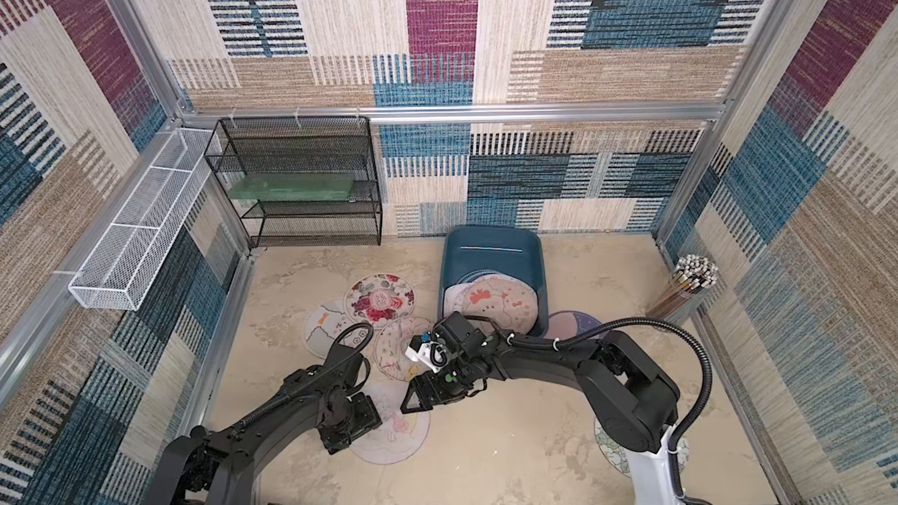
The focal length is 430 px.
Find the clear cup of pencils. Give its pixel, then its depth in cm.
(694, 274), 90.1 cm
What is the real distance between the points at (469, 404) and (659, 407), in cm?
45.3
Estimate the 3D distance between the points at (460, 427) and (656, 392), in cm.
45.4
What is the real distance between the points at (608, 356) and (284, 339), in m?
0.753
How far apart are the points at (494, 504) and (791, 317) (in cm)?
66.2
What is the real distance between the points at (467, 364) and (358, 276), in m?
0.495
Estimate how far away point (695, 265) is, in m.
0.911
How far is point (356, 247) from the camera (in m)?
1.226
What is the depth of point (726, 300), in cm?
100.9
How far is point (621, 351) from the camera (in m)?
0.553
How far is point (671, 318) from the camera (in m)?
0.999
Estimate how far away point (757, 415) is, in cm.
91.4
